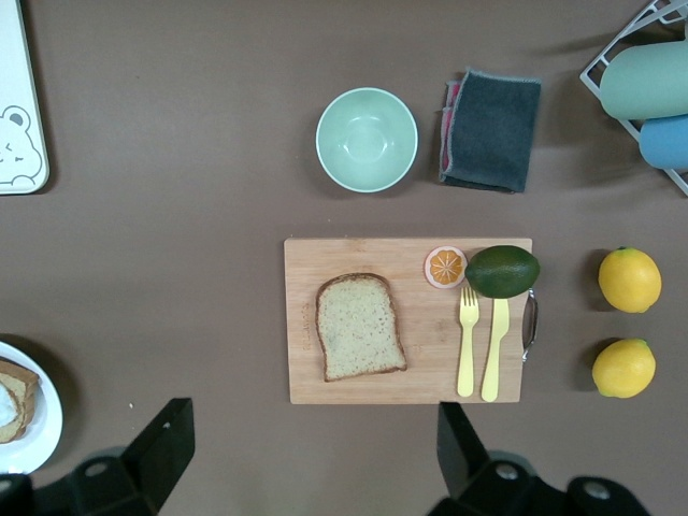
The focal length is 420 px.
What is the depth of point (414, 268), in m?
0.555
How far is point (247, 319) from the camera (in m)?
0.587
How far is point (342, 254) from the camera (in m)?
0.554
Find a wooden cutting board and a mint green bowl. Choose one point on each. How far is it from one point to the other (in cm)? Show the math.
Wooden cutting board: pixel (426, 309), depth ≈ 56.6 cm
Mint green bowl: pixel (367, 134), depth ≈ 52.5 cm
Offset in the image plane ≈ 23.9 cm
Depth offset = 56.6 - 52.5 = 4.1 cm
Straight-line distance = √(offset in the image plane² + depth offset²) = √(23.9² + 4.1²) = 24.2 cm
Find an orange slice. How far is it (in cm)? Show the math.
Pixel: (445, 263)
Edge pixels: (446, 246), (446, 288)
Span in the image = 288 - 246 = 42 px
Actual span ≈ 5.6 cm
Distance = focal length · actual span / span in the image = 420 · 5.6 / 42 = 56.0 cm
